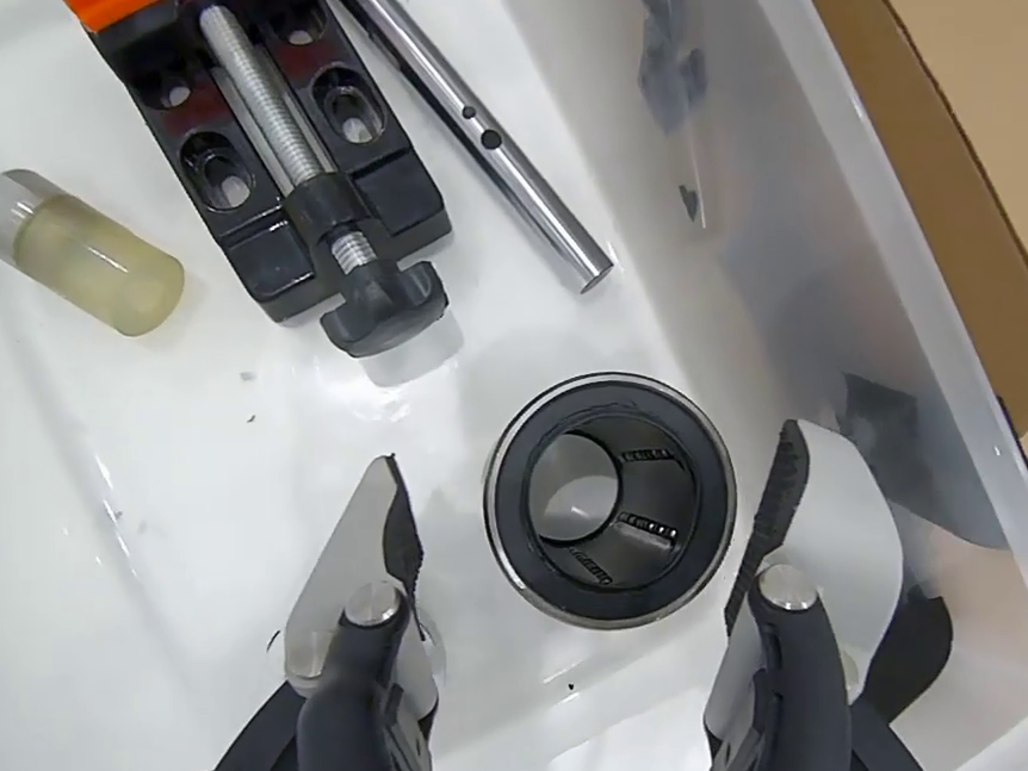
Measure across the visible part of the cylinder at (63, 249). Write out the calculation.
True span ≈ 2.4 cm
Edges: (42, 284), (90, 206)
Span in pixels = √((90 − 42)² + (284 − 206)²) = 92 px
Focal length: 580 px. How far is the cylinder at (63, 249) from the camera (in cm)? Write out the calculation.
Depth = focal length × true span ÷ span in pixels = 580 × 2.4 ÷ 92 = 15.1 cm
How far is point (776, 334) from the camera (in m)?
0.14
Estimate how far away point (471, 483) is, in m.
0.18
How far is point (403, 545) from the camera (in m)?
0.11
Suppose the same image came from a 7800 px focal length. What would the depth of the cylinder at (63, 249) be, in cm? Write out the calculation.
Depth = focal length × true span ÷ span in pixels = 7800 × 2.4 ÷ 92 = 203.5 cm
